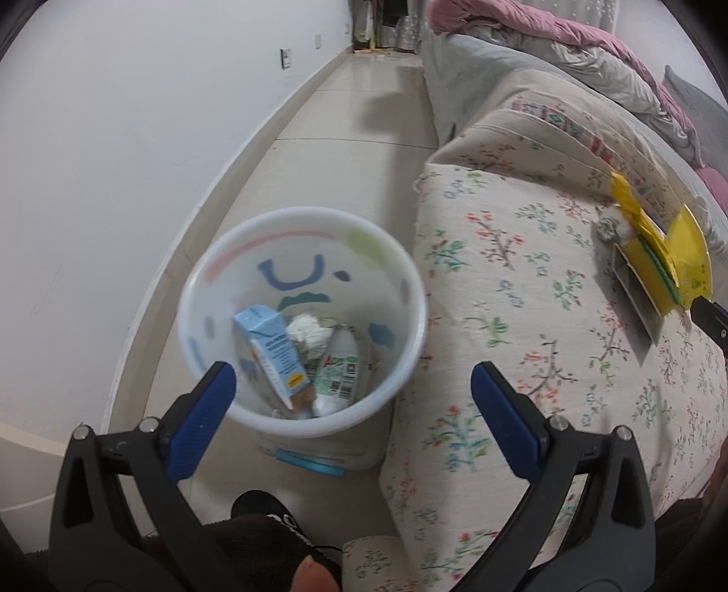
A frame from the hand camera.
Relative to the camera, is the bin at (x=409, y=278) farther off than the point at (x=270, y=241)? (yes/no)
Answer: No
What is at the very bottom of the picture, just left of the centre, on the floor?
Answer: A dark shoe
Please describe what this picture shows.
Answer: The picture shows two gripper jaws with blue pads in front of a round white bin holding some discarded items, on a tiled floor between a white wall and a bed with floral fabric.
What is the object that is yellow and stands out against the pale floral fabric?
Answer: It is a bright yellow item, apparently made of folded card or thin packaging, with a green part.
